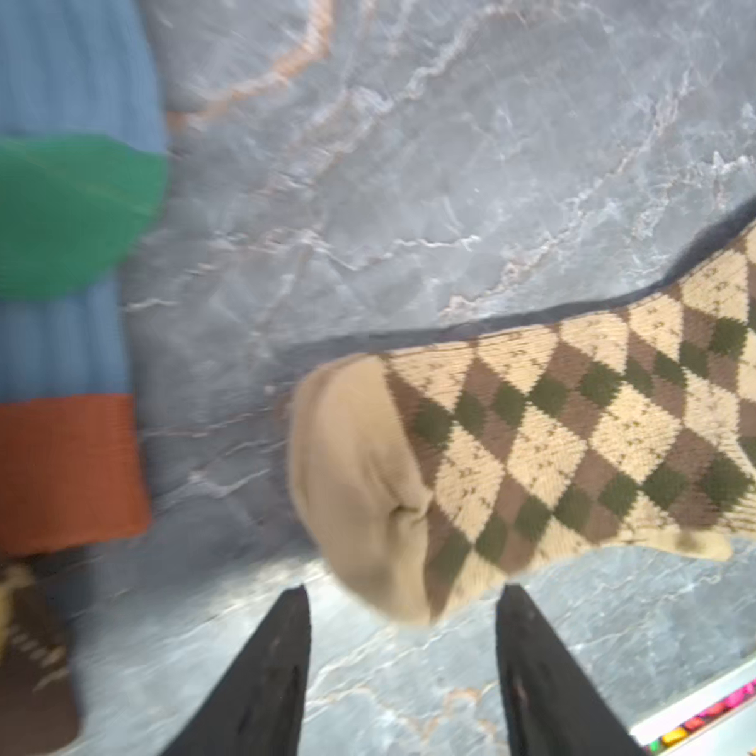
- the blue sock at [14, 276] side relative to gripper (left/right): Left.
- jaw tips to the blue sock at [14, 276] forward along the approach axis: 2 in.
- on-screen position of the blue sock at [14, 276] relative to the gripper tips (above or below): Above.
